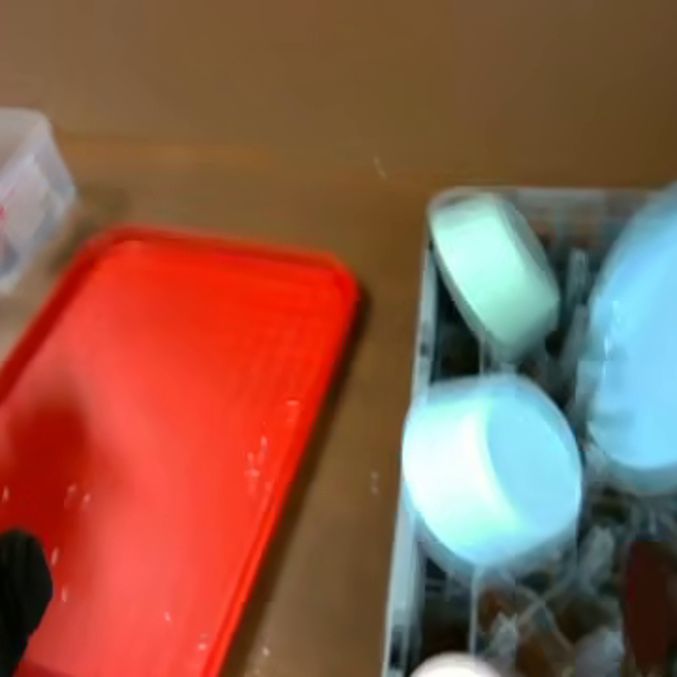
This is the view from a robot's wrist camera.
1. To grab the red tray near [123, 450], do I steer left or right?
left
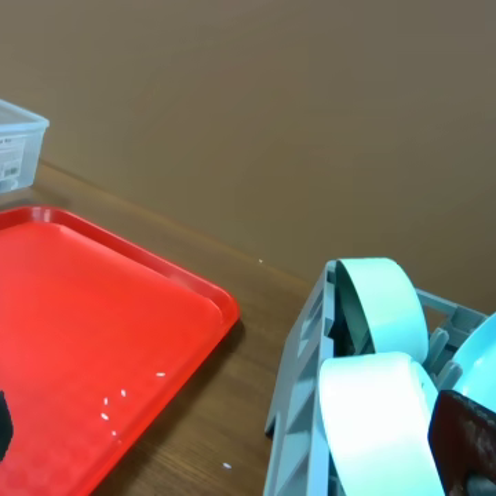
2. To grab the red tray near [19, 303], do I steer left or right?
left
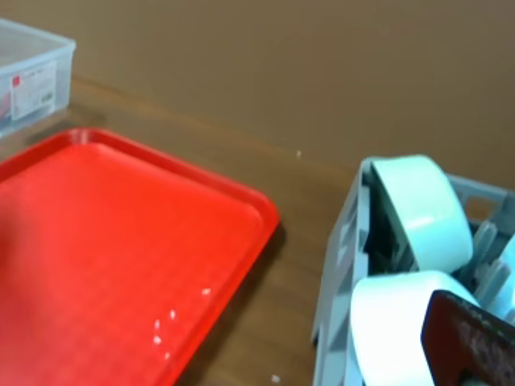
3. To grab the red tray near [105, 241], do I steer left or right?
left
